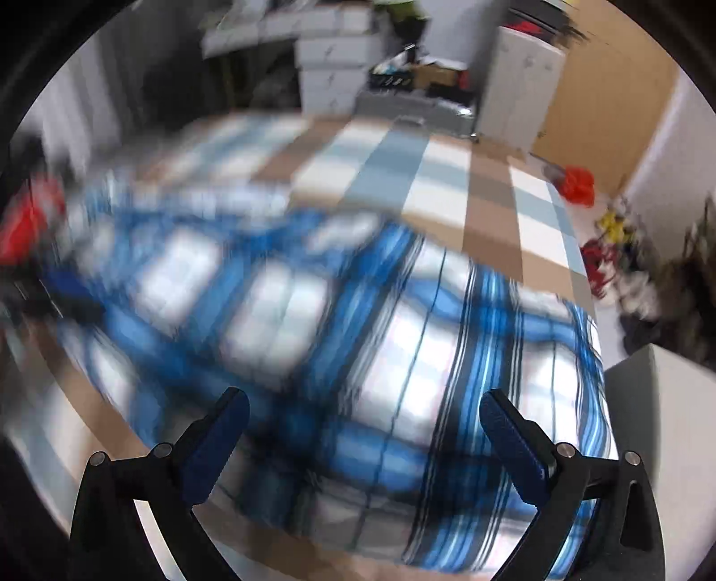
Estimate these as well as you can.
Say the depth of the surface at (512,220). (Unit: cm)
27.6
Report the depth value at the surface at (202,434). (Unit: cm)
7.2
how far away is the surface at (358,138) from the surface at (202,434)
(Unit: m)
0.403
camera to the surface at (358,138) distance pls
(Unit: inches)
13.8
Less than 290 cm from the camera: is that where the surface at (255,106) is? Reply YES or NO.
YES
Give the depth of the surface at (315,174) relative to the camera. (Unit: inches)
11.6
